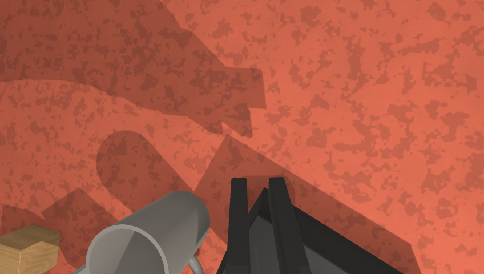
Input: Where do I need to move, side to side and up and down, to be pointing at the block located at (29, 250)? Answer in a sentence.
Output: The planar move that aligns the end effector with the block located at (29, 250) is 24 cm to the left and 11 cm down.
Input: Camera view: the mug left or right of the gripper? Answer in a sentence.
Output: In this image, the mug sits on the gripper's left.
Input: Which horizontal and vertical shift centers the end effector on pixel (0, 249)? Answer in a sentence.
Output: The alignment correction needed for pixel (0, 249) in the end effector's frame is 27 cm to the left and 11 cm down.
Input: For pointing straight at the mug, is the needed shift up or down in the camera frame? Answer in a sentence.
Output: Pointing the TCP at the mug means moving it in the image down.
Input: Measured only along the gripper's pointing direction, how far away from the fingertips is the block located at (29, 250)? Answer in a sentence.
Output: Depth-wise, along the approach, the block located at (29, 250) lies in front of the fingers by 3 cm.
